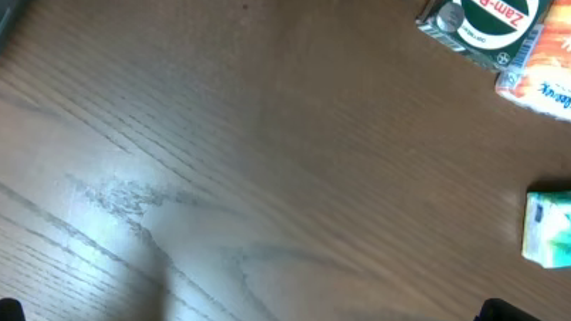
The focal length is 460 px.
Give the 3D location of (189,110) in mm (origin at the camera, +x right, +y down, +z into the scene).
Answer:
(-67, -35, 315)

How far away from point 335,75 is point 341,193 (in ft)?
0.278

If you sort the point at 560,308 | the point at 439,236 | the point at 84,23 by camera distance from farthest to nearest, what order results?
the point at 560,308
the point at 439,236
the point at 84,23

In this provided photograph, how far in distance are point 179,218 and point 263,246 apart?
6.6 centimetres

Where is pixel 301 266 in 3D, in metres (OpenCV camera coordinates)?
(0.011, 0.080, 0.350)

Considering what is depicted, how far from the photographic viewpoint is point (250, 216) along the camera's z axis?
337mm

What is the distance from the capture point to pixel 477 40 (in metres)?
0.305

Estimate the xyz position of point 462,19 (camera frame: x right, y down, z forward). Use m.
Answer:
(0.110, -0.089, 0.301)

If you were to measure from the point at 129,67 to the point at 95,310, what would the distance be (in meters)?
0.185

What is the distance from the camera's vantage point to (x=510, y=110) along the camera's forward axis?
34.3 cm

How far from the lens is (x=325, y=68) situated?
0.321 meters

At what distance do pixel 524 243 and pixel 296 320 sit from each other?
0.181 m

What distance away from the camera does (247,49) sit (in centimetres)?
31.1

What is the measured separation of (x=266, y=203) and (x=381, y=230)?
0.089 m

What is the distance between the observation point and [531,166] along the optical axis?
35.5 cm

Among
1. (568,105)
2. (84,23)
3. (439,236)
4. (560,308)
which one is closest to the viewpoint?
(84,23)

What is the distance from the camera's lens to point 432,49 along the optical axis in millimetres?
327

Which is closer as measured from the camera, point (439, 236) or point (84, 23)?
point (84, 23)

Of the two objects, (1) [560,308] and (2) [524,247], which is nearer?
(2) [524,247]

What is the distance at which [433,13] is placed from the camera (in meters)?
0.304

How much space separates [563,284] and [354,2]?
0.275 metres

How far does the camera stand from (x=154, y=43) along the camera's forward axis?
30.3 centimetres

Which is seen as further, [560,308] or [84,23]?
[560,308]
